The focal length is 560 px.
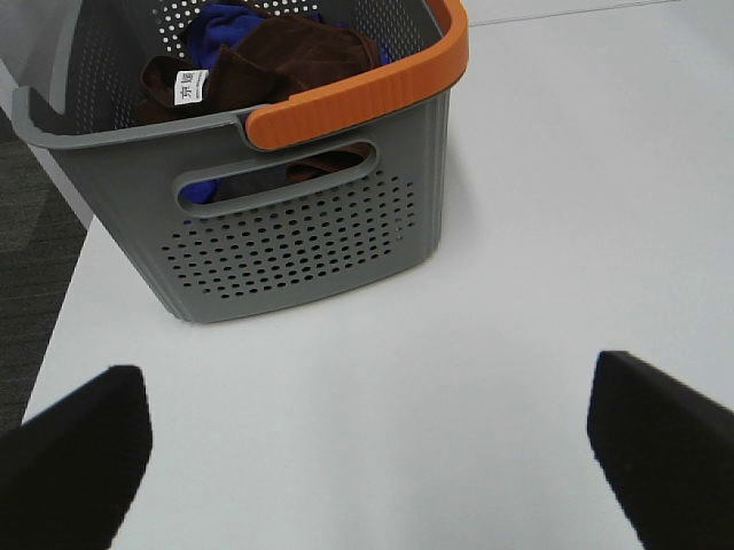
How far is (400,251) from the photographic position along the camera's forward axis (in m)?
0.427

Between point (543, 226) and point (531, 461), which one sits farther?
point (543, 226)

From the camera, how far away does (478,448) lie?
359mm

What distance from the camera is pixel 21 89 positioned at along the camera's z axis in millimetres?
328

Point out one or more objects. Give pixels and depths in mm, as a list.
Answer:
- towel (287, 52): 580 mm
- grey basket (299, 241): 385 mm

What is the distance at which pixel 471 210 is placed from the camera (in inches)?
19.49

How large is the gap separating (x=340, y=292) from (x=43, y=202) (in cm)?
154.6

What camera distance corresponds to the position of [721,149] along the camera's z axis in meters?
0.513

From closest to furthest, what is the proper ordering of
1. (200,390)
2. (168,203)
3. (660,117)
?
1. (168,203)
2. (200,390)
3. (660,117)

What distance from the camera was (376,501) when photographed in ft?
1.129

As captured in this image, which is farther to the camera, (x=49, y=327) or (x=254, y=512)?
(x=49, y=327)

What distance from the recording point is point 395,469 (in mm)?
355

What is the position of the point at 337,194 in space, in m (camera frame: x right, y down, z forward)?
(-0.017, -0.035, 0.358)

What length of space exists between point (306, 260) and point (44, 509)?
1.043 ft

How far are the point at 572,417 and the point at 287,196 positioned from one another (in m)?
0.230

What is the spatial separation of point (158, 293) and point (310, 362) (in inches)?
4.71

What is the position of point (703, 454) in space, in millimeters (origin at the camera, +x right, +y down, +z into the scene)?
(51, 31, 86)

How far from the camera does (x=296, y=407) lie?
15.34 inches
